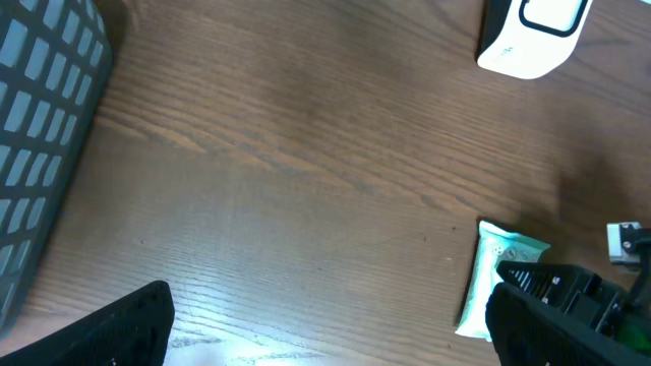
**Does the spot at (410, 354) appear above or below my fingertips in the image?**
below

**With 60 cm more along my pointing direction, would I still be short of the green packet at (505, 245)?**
no

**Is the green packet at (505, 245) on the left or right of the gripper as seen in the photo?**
right

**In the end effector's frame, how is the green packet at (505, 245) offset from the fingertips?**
right by 21.2 cm, then down by 16.7 cm, then forward by 25.0 cm

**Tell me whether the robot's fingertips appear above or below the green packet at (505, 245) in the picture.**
below

